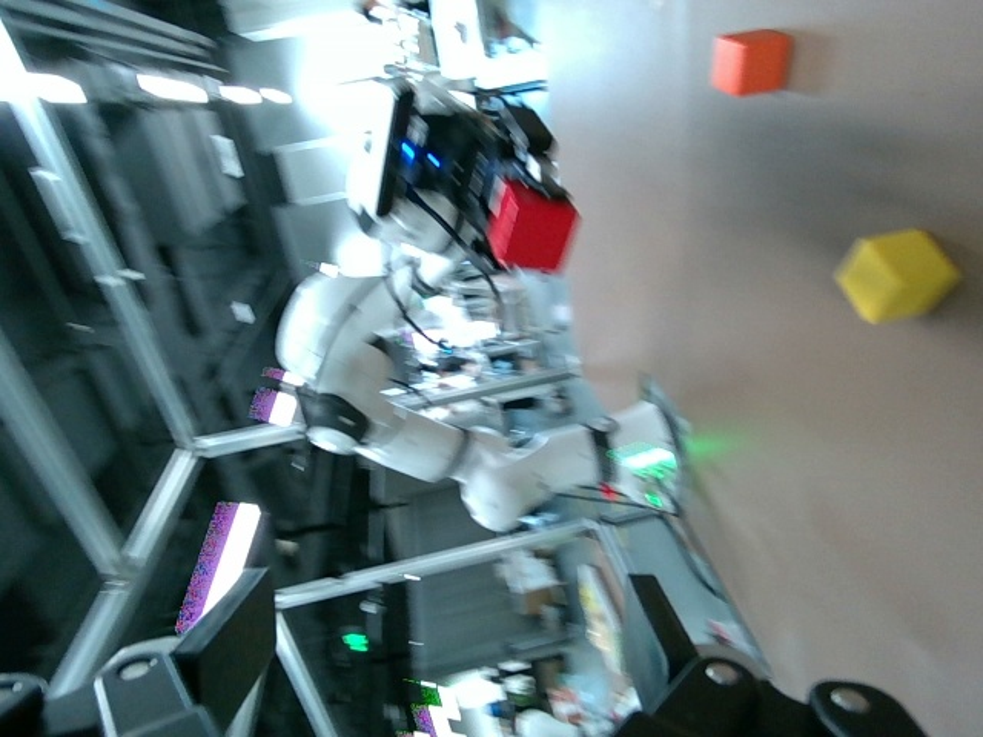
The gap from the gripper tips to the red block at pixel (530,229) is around 0.305m.
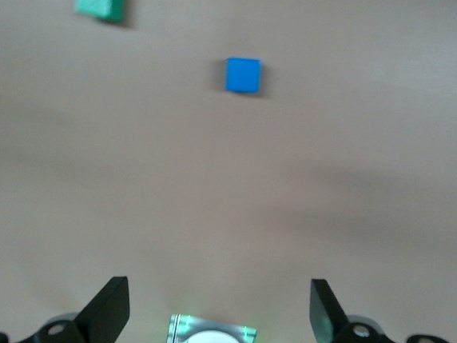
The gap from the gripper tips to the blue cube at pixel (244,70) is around 0.376m.
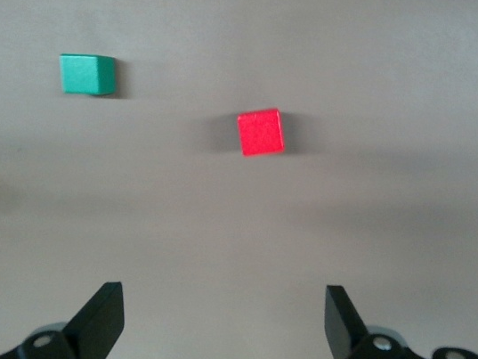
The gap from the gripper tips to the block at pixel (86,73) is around 0.385m.
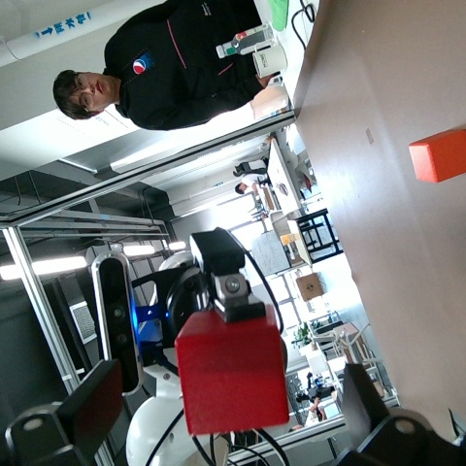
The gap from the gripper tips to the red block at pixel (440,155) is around 0.382m.
